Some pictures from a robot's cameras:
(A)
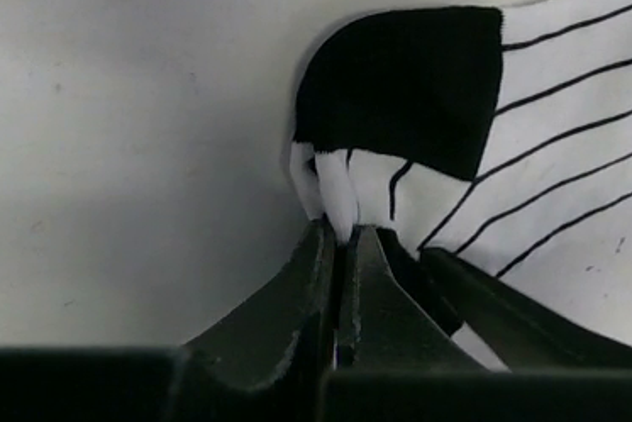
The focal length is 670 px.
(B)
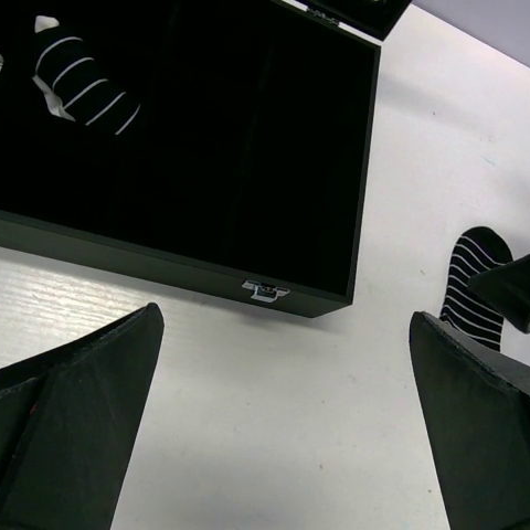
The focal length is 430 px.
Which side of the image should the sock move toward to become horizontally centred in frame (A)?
left

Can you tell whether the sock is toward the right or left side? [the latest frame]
left

